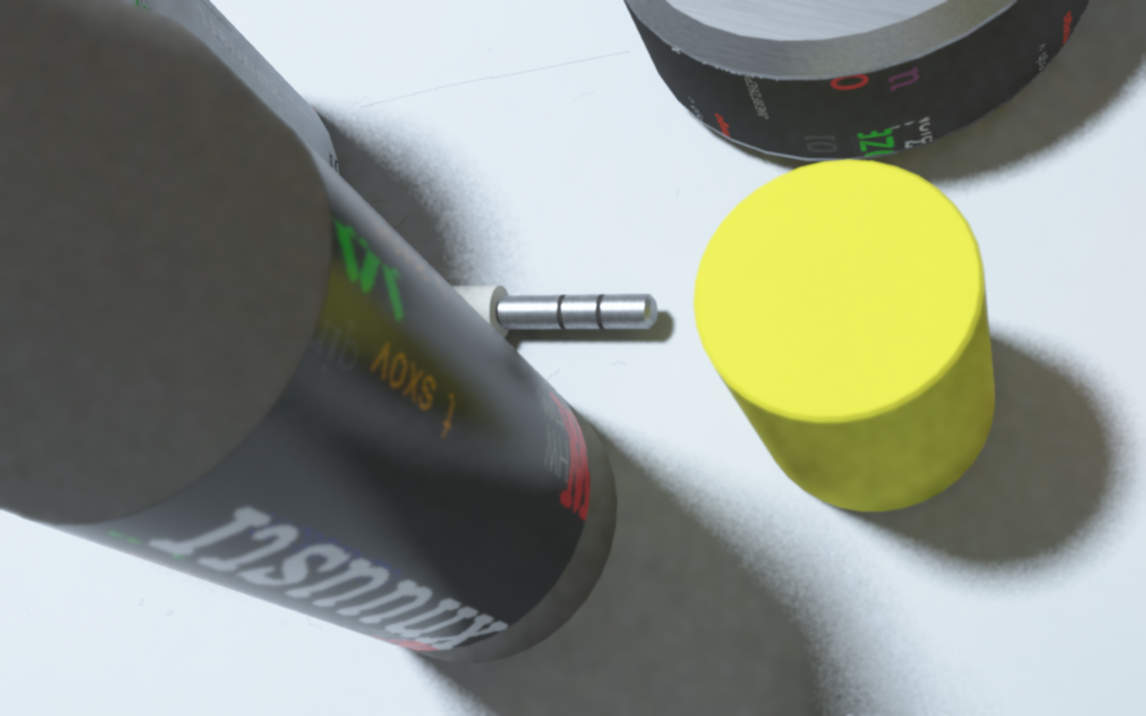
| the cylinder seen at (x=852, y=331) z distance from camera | 16.0 cm. |
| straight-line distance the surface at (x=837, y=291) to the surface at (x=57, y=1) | 10.1 cm. |
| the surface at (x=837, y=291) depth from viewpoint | 16.3 cm. |
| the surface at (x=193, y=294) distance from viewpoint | 10.8 cm. |
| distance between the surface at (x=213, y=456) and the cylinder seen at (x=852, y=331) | 8.3 cm. |
